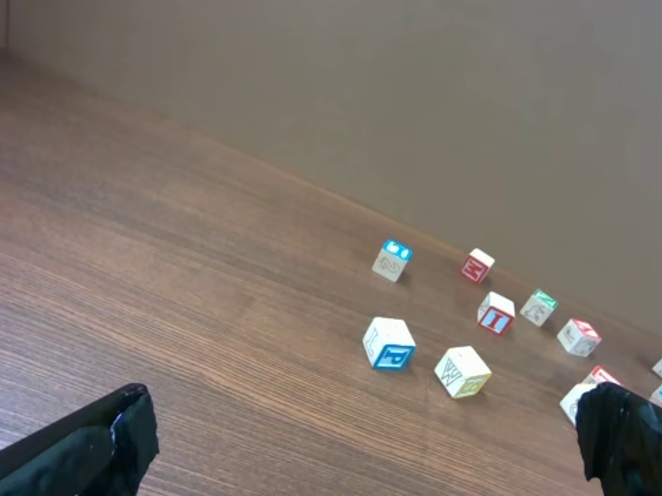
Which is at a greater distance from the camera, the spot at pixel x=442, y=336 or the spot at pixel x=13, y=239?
the spot at pixel x=442, y=336

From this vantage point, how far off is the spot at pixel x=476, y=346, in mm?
443 millimeters

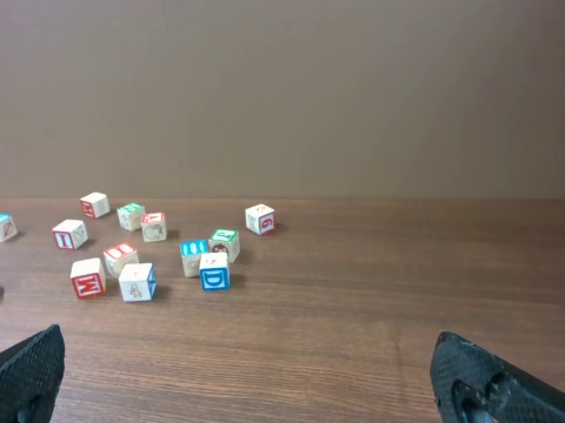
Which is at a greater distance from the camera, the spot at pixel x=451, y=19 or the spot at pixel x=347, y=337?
the spot at pixel x=451, y=19

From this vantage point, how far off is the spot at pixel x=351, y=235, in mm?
525 millimeters

